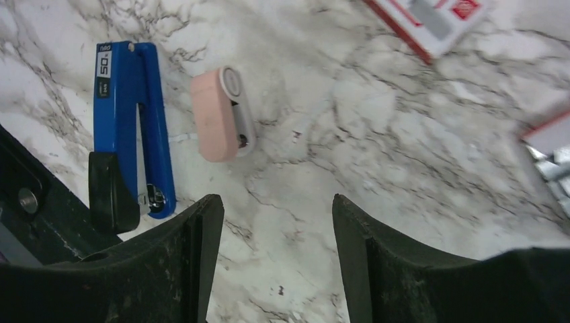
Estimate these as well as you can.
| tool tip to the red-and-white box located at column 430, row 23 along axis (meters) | 0.08 |
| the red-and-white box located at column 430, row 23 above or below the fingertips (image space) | above |
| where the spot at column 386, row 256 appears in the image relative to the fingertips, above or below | below |
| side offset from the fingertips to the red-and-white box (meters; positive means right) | +0.08 |
